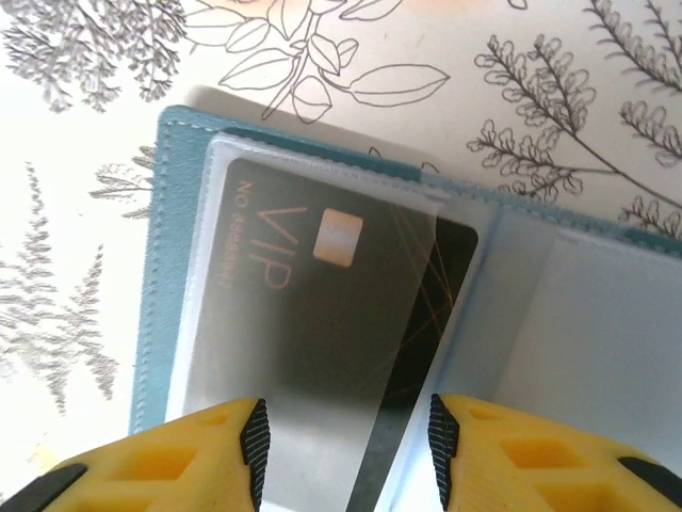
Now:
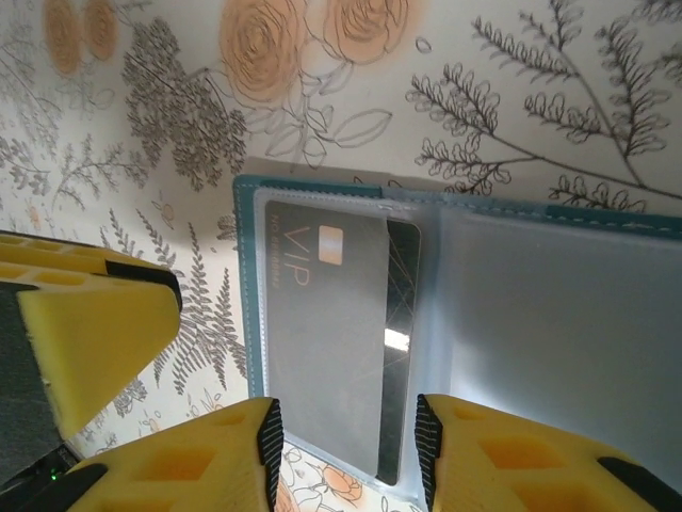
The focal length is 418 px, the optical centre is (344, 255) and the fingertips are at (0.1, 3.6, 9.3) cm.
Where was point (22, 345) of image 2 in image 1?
out of view
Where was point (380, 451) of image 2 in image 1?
[354, 494]
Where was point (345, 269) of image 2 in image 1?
[355, 273]
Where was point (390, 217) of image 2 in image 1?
[442, 213]
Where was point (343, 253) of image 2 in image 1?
[357, 251]
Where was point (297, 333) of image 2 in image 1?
[251, 354]
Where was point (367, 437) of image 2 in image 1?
[334, 482]
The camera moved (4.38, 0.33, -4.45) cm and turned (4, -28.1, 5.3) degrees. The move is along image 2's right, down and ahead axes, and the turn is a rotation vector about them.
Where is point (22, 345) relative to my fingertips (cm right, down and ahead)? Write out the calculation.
In image 1: out of view, so can't triangulate
Depth: about 8.5 cm
Right of the camera = (x - centre x) * depth / focal length = (22 - 344) * 8.5 / 418 = -6.5 cm
Down from the camera = (y - centre y) * depth / focal length = (345 - 255) * 8.5 / 418 = 1.8 cm
From the fingertips = (right, down, depth) - fingertips = (-6.5, 1.8, 8.5) - (0.1, 3.6, 9.3) = (-6.6, -1.8, -0.8) cm
Between the fingers? no
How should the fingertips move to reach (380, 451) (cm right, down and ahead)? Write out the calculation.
In image 1: (354, 494)
Lens distortion: small
Without the rotation = (354, 494) rotated by (-4, 28.1, -5.3) degrees = (618, 567)
Shift in x = 618 - 380 = 238 px
Pixels from centre = 618 - 344 = 274 px
Depth = (focal length * move right - pixels from centre * move ahead) / shift = (418 * 4.38 - 274 * (-4.45)) / 238 = (1830.84 - (-1219.3)) / 238 = 3050.14 / 238 = 12.8 cm
Right of the camera = (x - centre x) * depth / focal length = (380 - 344) * 12.8 / 418 = 1.1 cm
Down from the camera = (y - centre y) * depth / focal length = (451 - 255) * 12.8 / 418 = 6.0 cm
From the fingertips = (right, down, depth) - fingertips = (1.1, 6.0, 12.8) - (0.1, 3.6, 9.3) = (1.0, 2.4, 3.5) cm
Between the fingers? no
